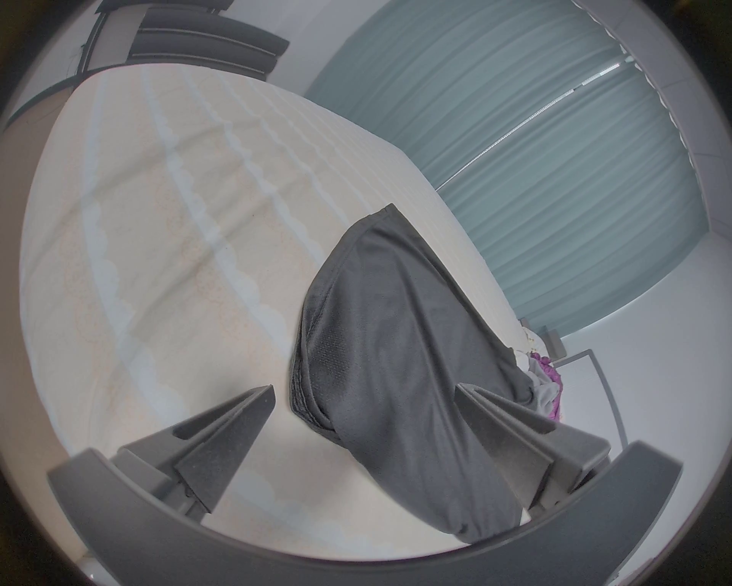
Point x=366, y=227 is further than point x=389, y=409 by how much in feet? 0.3 ft.
Estimate the distance between the camera and point x=458, y=302. Answer in feet. 1.2 ft.
What depth would a depth sensor at the camera report for point x=474, y=197 in feet? 4.2 ft.
